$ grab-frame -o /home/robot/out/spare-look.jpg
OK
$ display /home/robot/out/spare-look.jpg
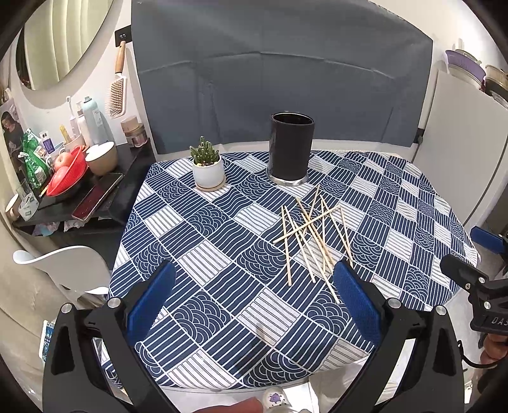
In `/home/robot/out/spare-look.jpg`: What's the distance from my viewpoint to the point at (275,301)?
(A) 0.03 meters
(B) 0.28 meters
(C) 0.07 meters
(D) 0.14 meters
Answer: (B) 0.28 meters
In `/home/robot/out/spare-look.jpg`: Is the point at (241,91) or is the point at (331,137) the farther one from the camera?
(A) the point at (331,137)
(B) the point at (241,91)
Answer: (A) the point at (331,137)
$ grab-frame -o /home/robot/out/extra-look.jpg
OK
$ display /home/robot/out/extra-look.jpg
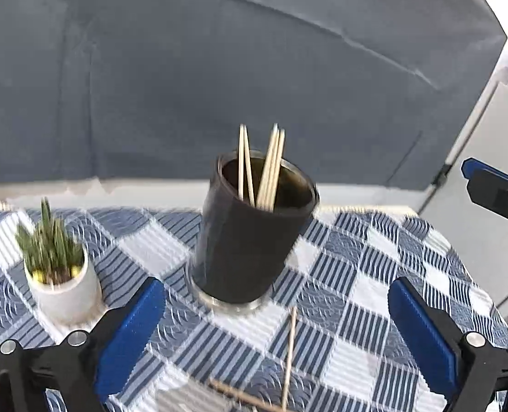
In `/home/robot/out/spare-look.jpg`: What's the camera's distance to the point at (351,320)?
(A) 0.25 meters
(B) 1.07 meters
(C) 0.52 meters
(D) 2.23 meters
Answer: (A) 0.25 meters
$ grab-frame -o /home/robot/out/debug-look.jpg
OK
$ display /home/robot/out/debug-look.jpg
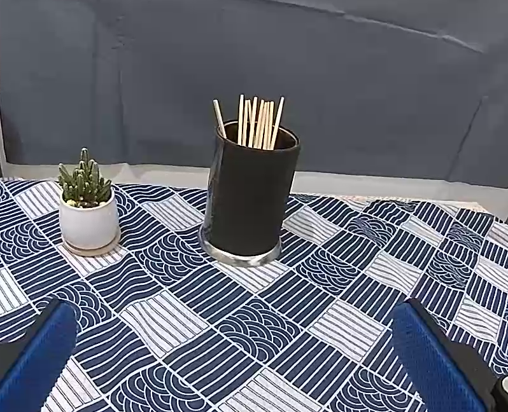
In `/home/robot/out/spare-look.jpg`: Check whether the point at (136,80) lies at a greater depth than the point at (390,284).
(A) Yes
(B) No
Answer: (A) Yes
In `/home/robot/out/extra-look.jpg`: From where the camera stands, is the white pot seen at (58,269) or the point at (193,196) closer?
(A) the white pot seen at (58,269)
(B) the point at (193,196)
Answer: (A) the white pot seen at (58,269)
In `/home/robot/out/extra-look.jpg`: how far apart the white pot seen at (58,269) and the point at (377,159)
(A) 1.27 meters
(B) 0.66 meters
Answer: (B) 0.66 meters
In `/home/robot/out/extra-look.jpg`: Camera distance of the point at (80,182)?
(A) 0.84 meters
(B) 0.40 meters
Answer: (B) 0.40 meters
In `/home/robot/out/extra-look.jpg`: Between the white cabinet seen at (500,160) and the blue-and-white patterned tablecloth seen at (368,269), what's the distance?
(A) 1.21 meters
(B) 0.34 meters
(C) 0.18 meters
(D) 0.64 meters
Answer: (D) 0.64 meters
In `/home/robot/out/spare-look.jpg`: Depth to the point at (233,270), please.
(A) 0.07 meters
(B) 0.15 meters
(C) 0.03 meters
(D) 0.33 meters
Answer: (D) 0.33 meters
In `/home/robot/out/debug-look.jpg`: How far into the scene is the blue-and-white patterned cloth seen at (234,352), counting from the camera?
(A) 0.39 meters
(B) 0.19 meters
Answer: (A) 0.39 meters
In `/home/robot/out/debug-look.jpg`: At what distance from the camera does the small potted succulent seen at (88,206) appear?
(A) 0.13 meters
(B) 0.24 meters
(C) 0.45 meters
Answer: (C) 0.45 meters
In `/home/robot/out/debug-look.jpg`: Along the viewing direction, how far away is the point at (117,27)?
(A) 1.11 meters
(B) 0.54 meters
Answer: (B) 0.54 meters
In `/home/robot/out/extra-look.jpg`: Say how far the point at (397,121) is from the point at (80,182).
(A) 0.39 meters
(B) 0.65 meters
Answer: (B) 0.65 meters
